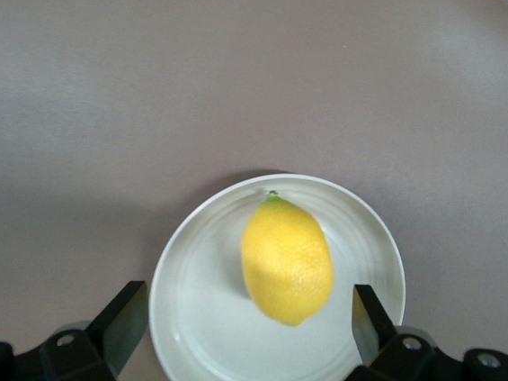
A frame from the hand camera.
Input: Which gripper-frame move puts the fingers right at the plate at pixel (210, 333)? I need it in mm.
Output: left: 38 millimeters, down: 75 millimeters, forward: 100 millimeters
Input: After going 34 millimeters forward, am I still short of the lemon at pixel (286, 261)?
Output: yep
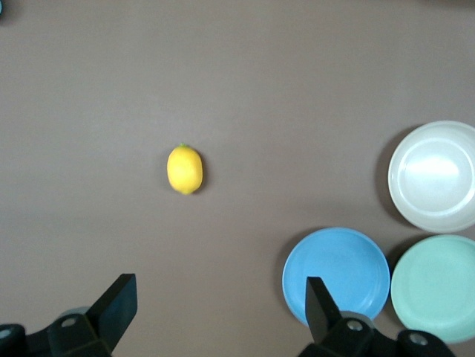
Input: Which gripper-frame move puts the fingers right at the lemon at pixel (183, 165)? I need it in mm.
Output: left: 89 millimeters, up: 60 millimeters, forward: 349 millimeters
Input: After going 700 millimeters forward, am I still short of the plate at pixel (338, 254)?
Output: nope
